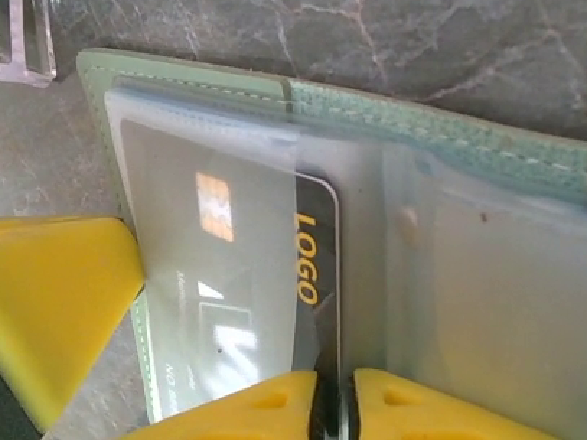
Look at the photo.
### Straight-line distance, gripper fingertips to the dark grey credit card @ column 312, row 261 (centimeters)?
2.5

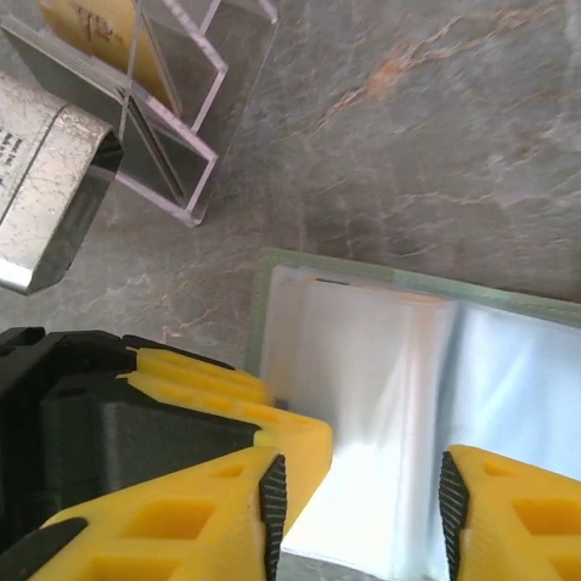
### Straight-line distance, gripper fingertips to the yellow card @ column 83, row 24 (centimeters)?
20.3

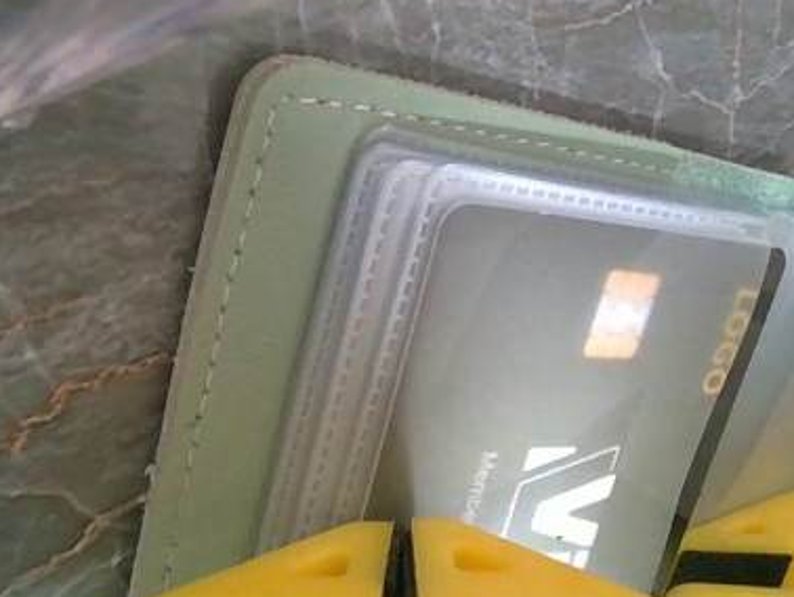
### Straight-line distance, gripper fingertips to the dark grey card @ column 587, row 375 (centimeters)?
3.1

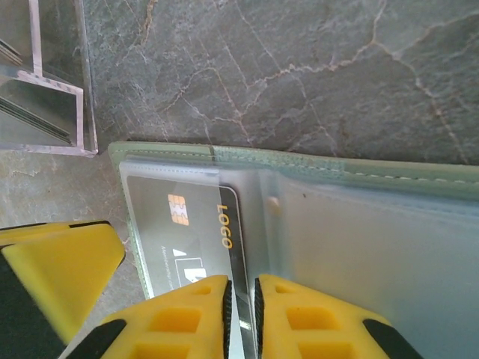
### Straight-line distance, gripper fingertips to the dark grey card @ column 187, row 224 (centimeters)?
2.9

